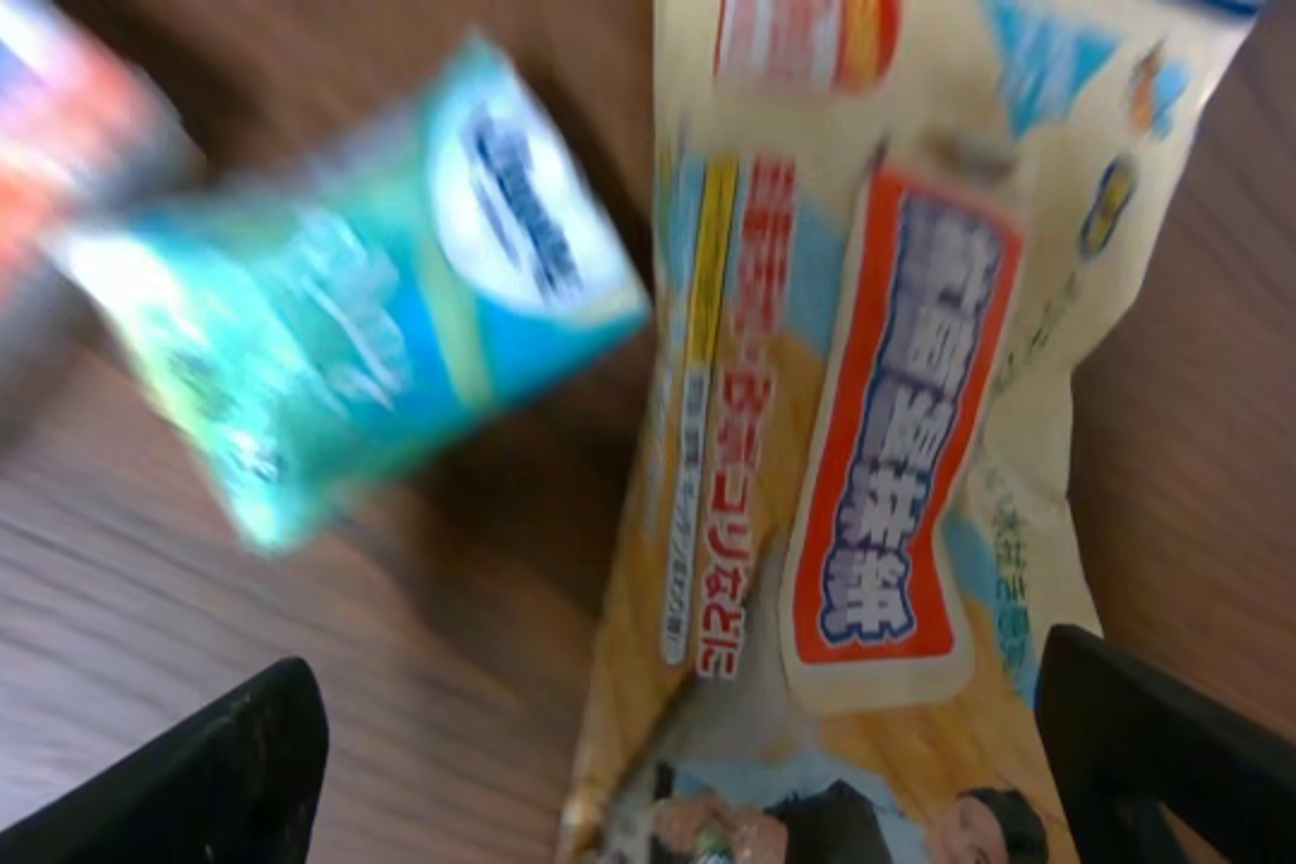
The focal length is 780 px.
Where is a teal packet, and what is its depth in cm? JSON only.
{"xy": [349, 303], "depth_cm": 11.2}
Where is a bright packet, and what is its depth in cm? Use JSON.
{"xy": [925, 147], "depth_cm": 13.3}
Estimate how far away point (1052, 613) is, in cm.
16.0
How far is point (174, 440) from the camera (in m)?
0.135
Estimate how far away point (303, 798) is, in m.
0.084
